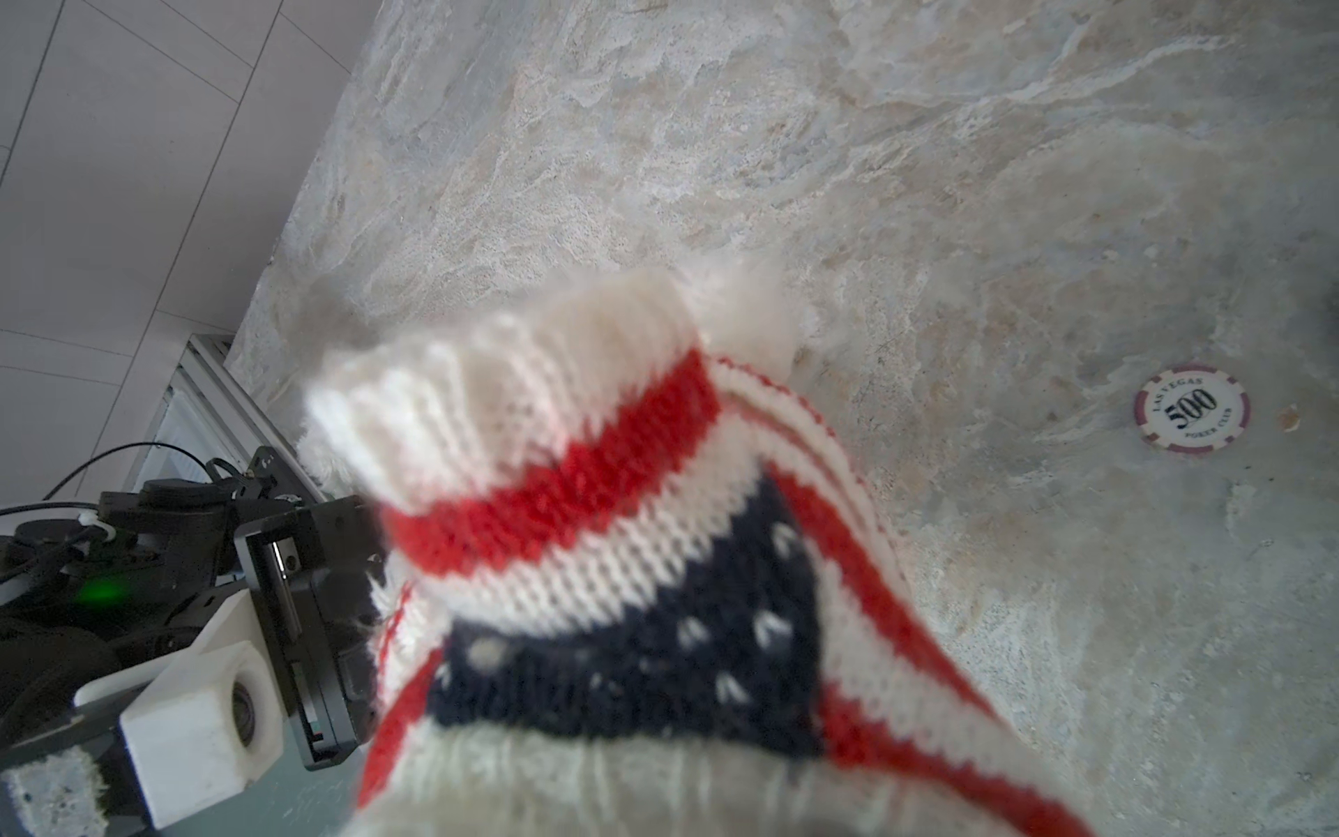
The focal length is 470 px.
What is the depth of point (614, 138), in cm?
37.0
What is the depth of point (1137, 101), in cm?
24.8
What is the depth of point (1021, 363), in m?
0.258
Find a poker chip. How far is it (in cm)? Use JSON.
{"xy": [1192, 409], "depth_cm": 22.8}
